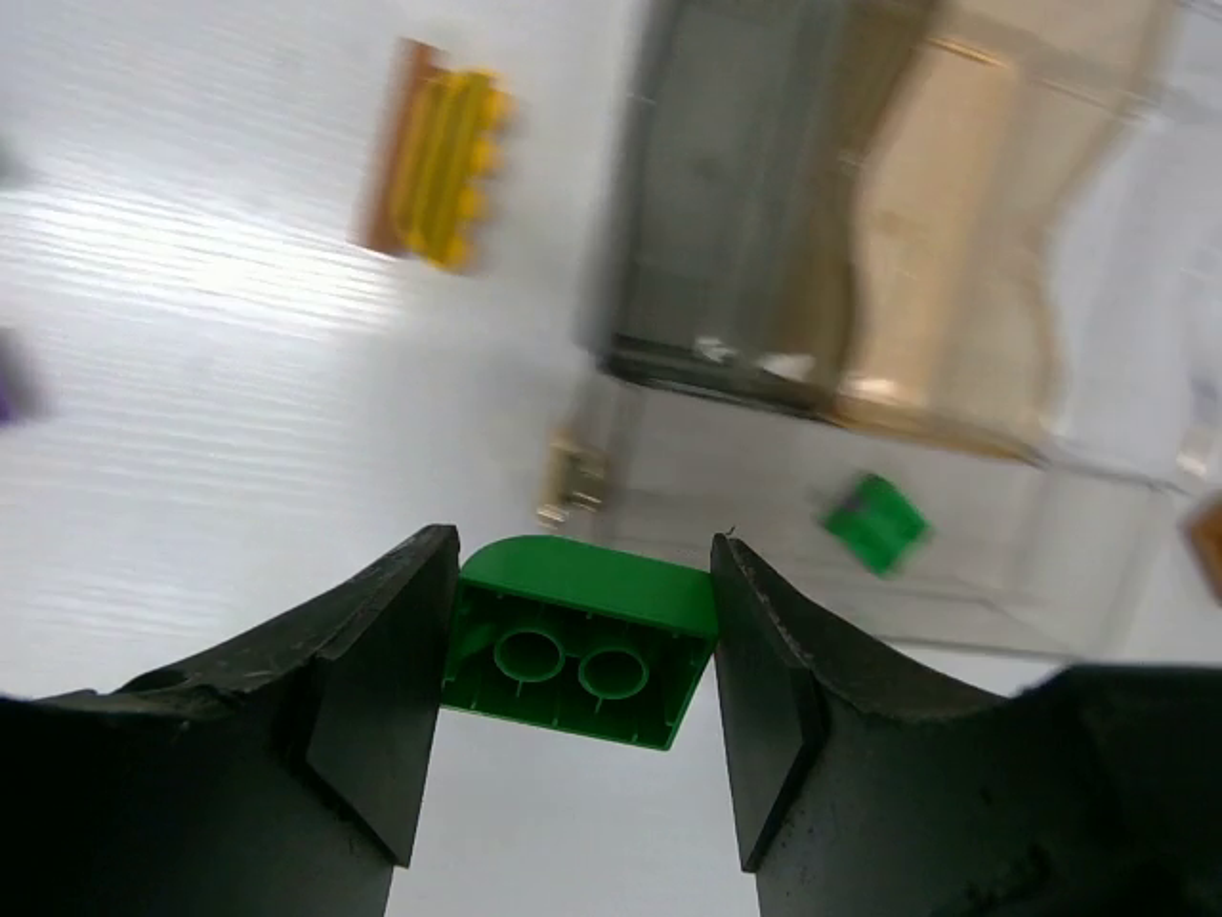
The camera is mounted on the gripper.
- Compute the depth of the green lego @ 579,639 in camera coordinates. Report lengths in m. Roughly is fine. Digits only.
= 0.13
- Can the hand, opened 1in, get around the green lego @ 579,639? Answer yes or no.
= no
